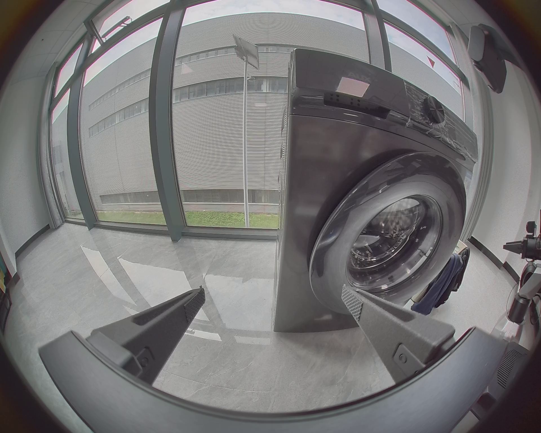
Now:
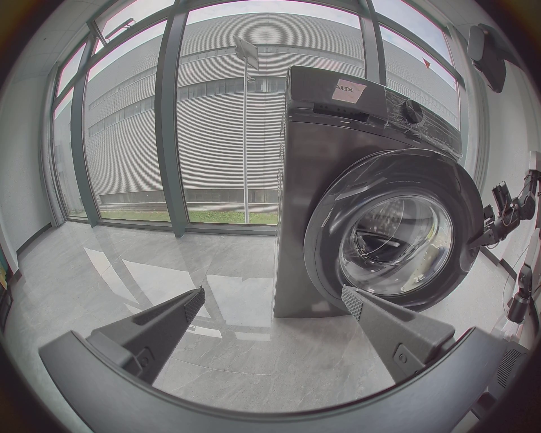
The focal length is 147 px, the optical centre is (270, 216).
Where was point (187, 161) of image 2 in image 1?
[186, 162]
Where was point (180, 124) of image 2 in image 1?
[179, 125]
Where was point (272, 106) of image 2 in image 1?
[273, 106]
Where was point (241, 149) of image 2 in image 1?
[241, 149]
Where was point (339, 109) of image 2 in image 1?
[352, 102]
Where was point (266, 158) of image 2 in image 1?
[266, 158]
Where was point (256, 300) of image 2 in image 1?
[255, 312]
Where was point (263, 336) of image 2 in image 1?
[263, 351]
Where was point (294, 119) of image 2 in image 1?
[298, 112]
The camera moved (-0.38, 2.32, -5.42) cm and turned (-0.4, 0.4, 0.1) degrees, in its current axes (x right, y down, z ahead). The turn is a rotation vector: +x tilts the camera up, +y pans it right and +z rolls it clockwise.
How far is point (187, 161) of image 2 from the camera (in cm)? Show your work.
Same point in image 1: (186, 162)
Lens distortion: too large to triangulate
Depth ≈ 100.1 cm
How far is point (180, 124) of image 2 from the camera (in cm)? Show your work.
Same point in image 1: (179, 125)
Lens distortion: too large to triangulate
Depth ≈ 87.7 cm
